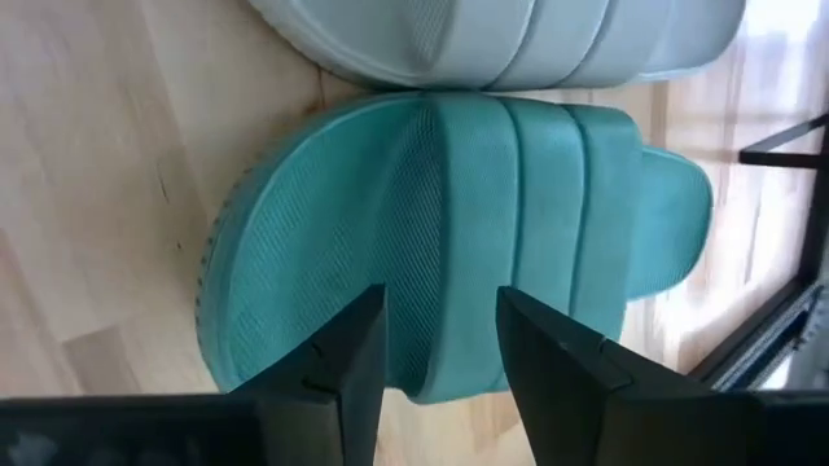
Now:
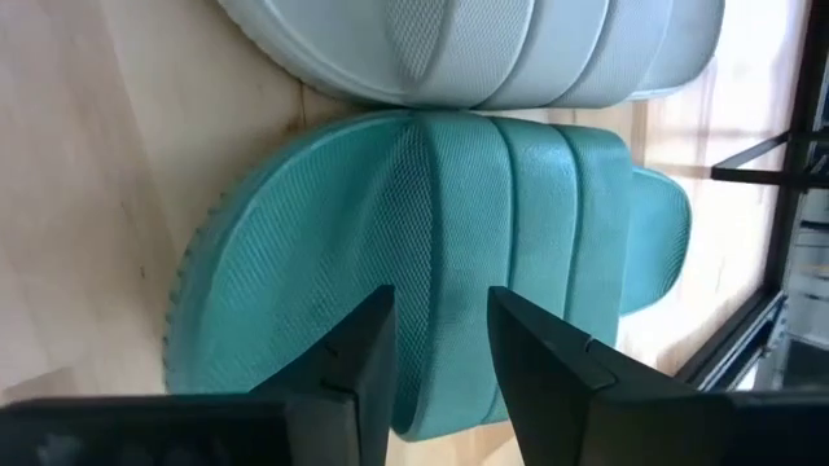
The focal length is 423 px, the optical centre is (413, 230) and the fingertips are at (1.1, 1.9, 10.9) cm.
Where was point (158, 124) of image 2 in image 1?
[191, 107]
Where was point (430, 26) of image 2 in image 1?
[438, 10]
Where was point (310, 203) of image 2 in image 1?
[327, 180]
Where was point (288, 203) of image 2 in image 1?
[306, 180]
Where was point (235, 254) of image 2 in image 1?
[258, 225]
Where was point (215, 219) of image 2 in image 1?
[240, 192]
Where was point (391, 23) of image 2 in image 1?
[403, 7]
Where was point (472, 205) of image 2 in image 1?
[480, 182]
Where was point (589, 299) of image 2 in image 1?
[597, 278]
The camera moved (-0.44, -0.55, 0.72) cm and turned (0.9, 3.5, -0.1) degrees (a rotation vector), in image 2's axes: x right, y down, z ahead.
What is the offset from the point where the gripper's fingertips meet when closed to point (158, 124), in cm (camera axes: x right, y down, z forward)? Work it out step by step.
Same point in image 1: (191, 107)
Lens distortion: small
With the camera's turn undone = (191, 107) rotated by (-0.9, -3.5, 0.1) degrees = (158, 110)
Parallax in y = 110 - 124 = -14 px
Pixels from centre = 110 - 230 = -120 px
Depth = (focal length × move down - pixels from centre × move ahead) / parallax = (423 × (-0.55) - (-120) × 0.72) / (-14) = (-232.65 - (-86.4)) / (-14) = -146.25 / (-14) = 10.4 cm
Right of the camera = (x - centre x) × depth / focal length = (158 - 413) × 10.4 / 423 = -6.3 cm
Down from the camera = (y - centre y) × depth / focal length = (124 - 230) × 10.4 / 423 = -2.6 cm
Offset = (right, down, depth) - fingertips = (-6.3, -2.6, 10.4) - (1.1, 1.9, 10.9) = (-7.4, -4.5, -0.5) cm
Between the fingers? no
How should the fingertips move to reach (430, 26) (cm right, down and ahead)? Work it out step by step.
Same point in image 1: (438, 10)
Lens distortion: small
With the camera's turn undone = (438, 10) rotated by (-0.9, -3.5, 0.1) degrees = (412, 19)
Parallax in x = 412 - 430 = -18 px
Pixels from centre = 412 - 413 = -1 px
Depth = (focal length × move right - pixels from centre × move ahead) / parallax = (423 × (-0.44) - (-1) × 0.72) / (-18) = (-186.12 - (-0.72)) / (-18) = -185.4 / (-18) = 10.3 cm
Right of the camera = (x - centre x) × depth / focal length = (430 - 413) × 10.3 / 423 = 0.4 cm
Down from the camera = (y - centre y) × depth / focal length = (26 - 230) × 10.3 / 423 = -5.0 cm
Offset = (right, down, depth) - fingertips = (0.4, -5.0, 10.3) - (1.1, 1.9, 10.9) = (-0.7, -6.9, -0.6) cm
Between the fingers? no
